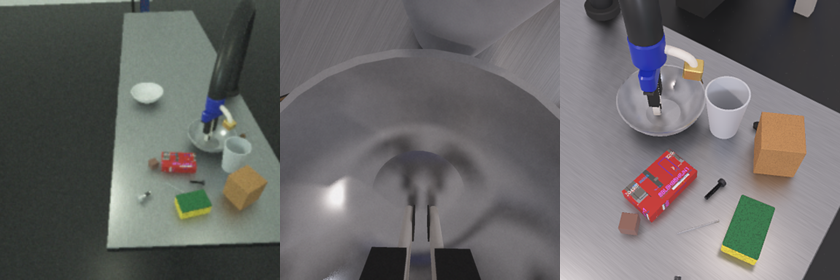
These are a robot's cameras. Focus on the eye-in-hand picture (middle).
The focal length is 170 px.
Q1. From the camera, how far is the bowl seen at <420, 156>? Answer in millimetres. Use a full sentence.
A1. The camera is separated from the bowl seen at <420, 156> by 121 millimetres.

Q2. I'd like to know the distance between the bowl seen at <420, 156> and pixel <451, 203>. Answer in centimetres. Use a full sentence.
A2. As the crow flies, the bowl seen at <420, 156> to pixel <451, 203> is 4.2 centimetres.

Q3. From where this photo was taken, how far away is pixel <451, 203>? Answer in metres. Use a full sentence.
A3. The camera is separated from pixel <451, 203> by 0.125 metres.

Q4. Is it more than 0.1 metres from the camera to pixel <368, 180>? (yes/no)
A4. yes

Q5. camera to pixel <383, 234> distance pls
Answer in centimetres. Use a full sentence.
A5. The distance from the camera to pixel <383, 234> is 12.9 centimetres.

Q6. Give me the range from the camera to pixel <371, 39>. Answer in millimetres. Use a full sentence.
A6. The distance between the lens and pixel <371, 39> is 114 millimetres.

